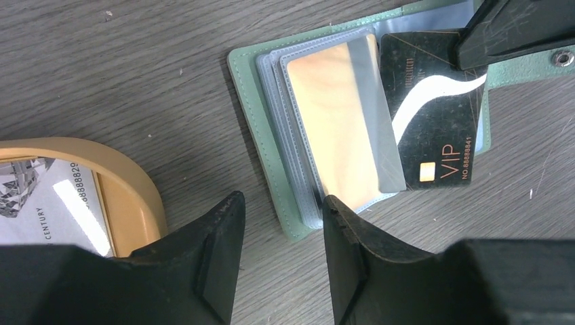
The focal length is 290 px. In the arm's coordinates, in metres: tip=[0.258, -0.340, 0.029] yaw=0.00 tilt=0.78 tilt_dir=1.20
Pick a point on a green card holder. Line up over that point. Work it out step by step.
Green card holder: at (529, 68)
Going straight down, the gripper lands at: (279, 197)
Gap right in the picture ≈ 0.130 m
Gap up in the picture ≈ 0.069 m
Picture right, in the arm's axes = (cos(yaw), sin(yaw)) = (cos(0.00), sin(0.00)) = (1.000, 0.000)
Picture up, in the arm's axes = (-sin(yaw), cos(yaw)) = (0.000, 1.000)
Move = gap right * picture right + gap up * picture up = 0.130 * (1.000, 0.000) + 0.069 * (0.000, 1.000) = (0.130, 0.069) m
Target = tip + move = (0.258, -0.340) + (0.130, 0.069) = (0.388, -0.271) m
Distance to move = sqrt(0.130^2 + 0.069^2) = 0.147 m
Lined up to begin with (within 0.02 m)? 0.147 >= 0.02, so no
